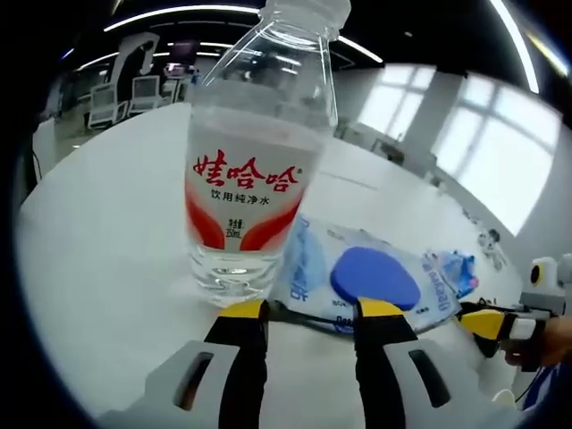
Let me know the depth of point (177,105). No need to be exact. Roughly 58 cm.
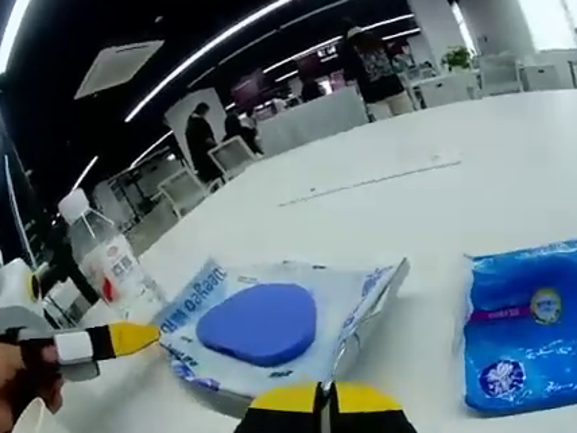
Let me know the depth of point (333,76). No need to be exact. Roughly 304 cm.
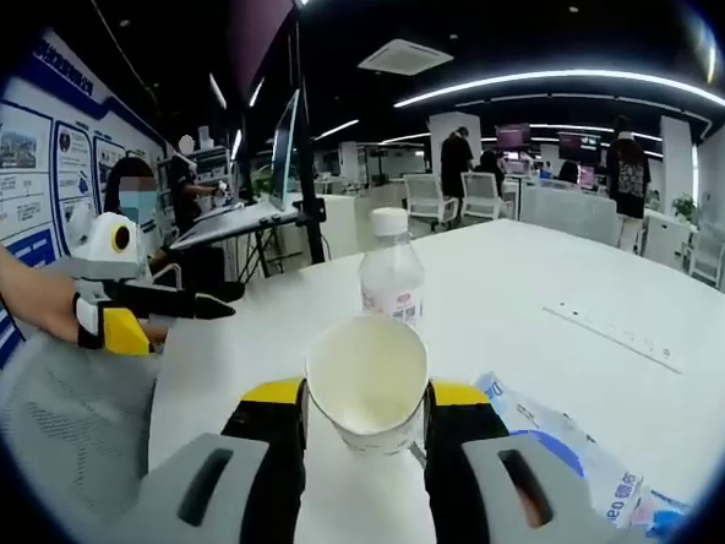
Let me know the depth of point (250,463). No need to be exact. Roughly 5 cm.
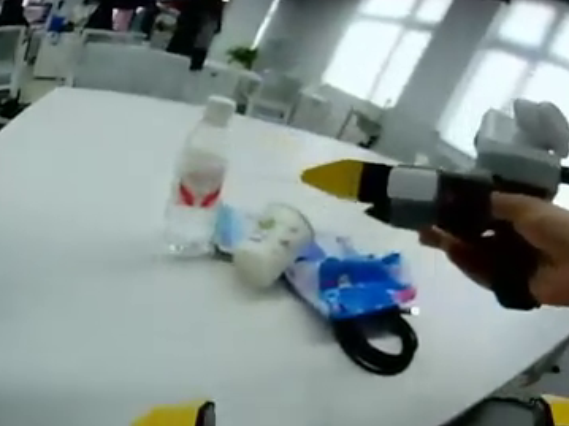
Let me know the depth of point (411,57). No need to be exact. Roughly 325 cm.
